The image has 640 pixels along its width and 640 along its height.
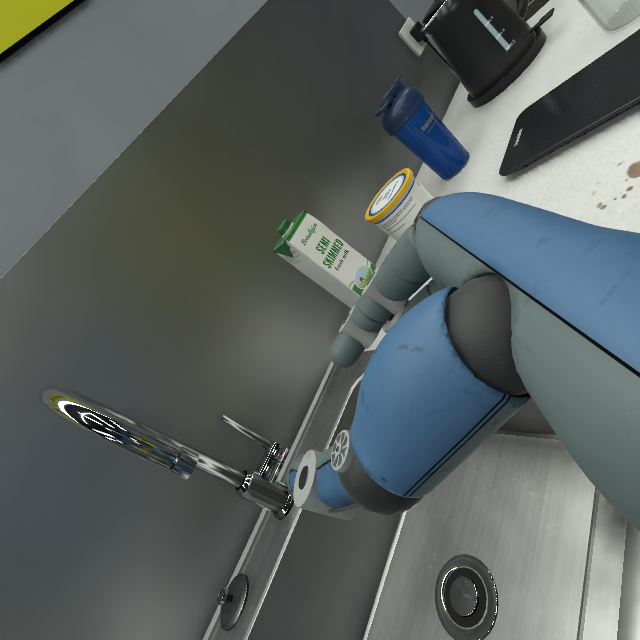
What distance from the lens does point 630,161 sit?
40.8 centimetres

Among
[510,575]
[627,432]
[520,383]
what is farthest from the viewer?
[510,575]

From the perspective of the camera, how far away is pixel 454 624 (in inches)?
17.77

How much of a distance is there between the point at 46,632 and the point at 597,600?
61.9cm

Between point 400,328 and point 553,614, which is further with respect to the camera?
point 553,614

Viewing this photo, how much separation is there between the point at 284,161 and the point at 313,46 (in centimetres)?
32.7

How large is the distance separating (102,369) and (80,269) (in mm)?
155

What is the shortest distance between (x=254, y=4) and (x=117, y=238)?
622mm

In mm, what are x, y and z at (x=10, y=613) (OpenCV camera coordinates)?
(-385, 365, 465)

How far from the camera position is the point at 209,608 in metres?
0.569

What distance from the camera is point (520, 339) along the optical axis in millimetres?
96

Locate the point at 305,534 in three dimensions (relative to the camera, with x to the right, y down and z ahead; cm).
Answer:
(-2.1, 30.8, 53.6)

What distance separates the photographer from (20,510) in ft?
1.593

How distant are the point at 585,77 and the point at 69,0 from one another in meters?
0.826

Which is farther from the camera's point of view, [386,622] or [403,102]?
[403,102]

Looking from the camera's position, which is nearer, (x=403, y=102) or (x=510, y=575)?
(x=510, y=575)

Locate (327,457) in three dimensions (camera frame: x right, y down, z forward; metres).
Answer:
(0.004, 0.064, 0.175)

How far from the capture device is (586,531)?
0.398 meters

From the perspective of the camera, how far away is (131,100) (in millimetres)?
649

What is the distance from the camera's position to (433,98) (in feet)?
3.450

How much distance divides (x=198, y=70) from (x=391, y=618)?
3.208 feet

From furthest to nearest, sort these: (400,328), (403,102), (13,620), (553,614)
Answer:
(403,102)
(13,620)
(553,614)
(400,328)

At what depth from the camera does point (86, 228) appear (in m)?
0.579
